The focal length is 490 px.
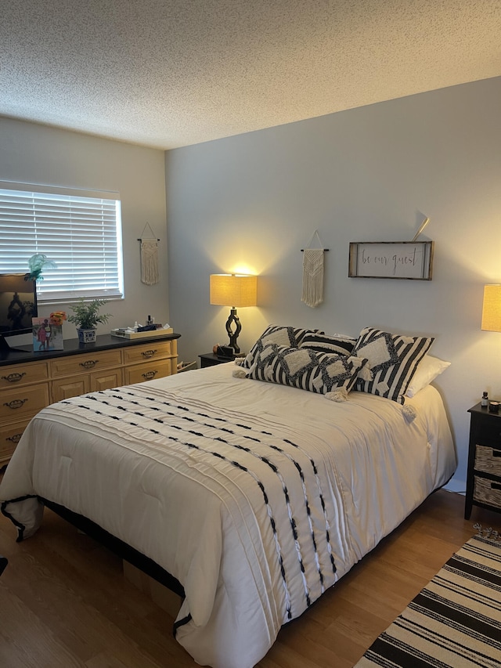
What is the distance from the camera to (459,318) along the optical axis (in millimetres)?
3125

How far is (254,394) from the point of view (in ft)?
9.79

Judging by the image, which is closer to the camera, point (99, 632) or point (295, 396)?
point (99, 632)

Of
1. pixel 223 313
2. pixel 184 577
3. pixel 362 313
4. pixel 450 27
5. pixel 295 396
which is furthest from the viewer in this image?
pixel 223 313

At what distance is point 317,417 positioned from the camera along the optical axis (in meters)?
2.52

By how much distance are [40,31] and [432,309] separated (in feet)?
8.81

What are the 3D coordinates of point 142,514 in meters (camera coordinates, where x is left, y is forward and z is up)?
(0.44, 1.98, -0.73)

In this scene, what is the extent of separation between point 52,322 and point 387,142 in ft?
9.01

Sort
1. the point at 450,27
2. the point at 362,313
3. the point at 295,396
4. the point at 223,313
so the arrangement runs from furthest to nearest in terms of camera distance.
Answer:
1. the point at 223,313
2. the point at 362,313
3. the point at 295,396
4. the point at 450,27

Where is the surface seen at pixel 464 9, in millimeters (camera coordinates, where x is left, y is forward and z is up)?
(-907, 2074, 1373)

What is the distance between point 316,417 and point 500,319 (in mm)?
1178

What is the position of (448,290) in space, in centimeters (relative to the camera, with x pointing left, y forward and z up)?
(-128, 316, 28)

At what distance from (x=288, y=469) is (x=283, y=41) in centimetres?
201

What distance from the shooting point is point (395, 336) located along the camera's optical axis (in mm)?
3133

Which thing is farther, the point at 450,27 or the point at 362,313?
the point at 362,313

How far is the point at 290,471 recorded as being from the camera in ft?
6.59

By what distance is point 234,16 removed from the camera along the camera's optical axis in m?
2.12

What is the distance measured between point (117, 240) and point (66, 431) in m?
2.66

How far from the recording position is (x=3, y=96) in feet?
10.6

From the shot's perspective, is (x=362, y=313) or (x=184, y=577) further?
(x=362, y=313)

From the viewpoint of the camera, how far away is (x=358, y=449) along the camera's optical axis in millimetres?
2375

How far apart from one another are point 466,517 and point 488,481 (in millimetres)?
284

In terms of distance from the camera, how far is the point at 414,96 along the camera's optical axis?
125 inches
